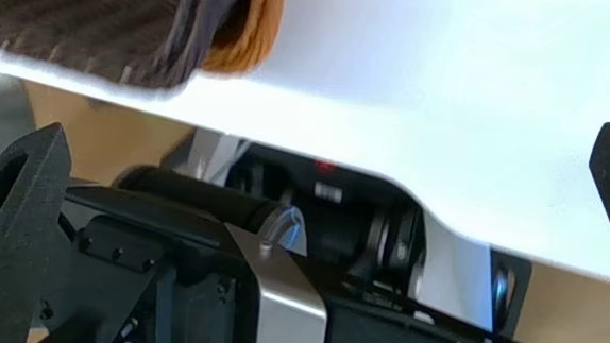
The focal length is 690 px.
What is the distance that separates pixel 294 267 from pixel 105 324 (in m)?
0.156

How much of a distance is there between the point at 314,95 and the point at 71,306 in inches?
10.14

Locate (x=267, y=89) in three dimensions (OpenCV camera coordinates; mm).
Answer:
(-27, -56, 470)

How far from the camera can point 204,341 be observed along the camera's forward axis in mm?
530

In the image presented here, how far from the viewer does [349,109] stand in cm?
45.2

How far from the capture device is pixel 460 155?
43.4 cm

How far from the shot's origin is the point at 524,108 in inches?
16.23

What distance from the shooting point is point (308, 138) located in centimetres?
46.9

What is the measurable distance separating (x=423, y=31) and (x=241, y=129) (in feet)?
0.473

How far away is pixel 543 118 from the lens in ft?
1.344

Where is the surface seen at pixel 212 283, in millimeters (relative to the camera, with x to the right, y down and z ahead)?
(-70, 84, 511)

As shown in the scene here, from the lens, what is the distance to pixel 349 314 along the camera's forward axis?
0.457m

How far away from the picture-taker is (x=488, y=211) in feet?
1.435

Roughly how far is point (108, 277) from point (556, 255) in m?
0.322

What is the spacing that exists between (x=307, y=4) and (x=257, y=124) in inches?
3.57

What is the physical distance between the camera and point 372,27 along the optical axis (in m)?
0.431

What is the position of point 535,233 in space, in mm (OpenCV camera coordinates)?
(141, 38, 430)

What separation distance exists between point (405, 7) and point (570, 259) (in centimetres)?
18.3
